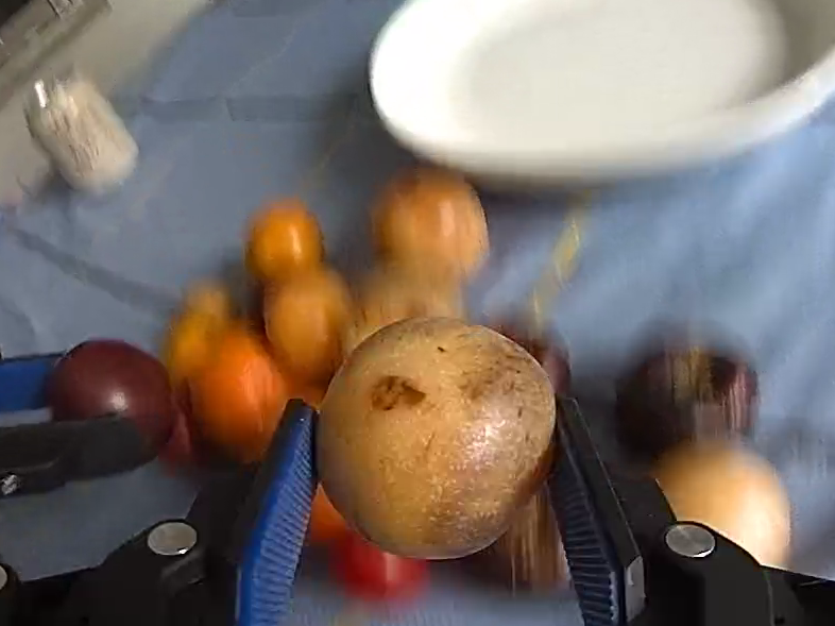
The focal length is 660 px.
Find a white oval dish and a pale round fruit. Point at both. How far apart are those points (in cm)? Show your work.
White oval dish: at (598, 46), depth ≈ 33.4 cm
Pale round fruit: at (439, 410), depth ≈ 10.7 cm
Difference across the image ≈ 16.3 cm
Depth difference = 33.4 − 10.7 = 22.7 cm
Total distance = √(difference across the image² + depth difference²) = √(16.3² + 22.7²) = 27.9 cm
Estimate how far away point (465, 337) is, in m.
0.120
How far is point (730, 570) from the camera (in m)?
0.069
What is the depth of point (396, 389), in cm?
10.9
